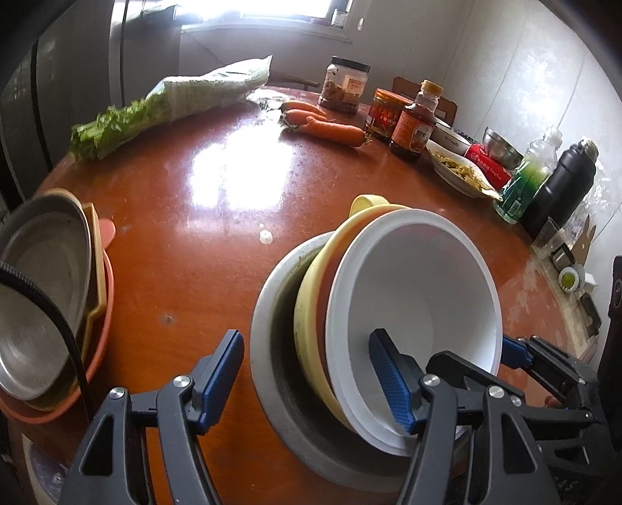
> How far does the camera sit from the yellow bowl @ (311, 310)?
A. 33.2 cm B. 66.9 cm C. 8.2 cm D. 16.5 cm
C. 8.2 cm
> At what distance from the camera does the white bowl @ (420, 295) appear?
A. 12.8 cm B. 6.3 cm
A. 12.8 cm
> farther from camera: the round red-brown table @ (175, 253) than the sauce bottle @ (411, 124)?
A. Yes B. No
B. No
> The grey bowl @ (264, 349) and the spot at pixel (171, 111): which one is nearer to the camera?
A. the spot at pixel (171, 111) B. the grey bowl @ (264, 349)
B. the grey bowl @ (264, 349)
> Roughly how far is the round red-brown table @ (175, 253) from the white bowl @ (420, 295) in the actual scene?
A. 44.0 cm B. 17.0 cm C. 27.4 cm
B. 17.0 cm
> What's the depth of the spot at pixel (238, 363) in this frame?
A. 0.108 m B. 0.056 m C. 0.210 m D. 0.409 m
A. 0.108 m
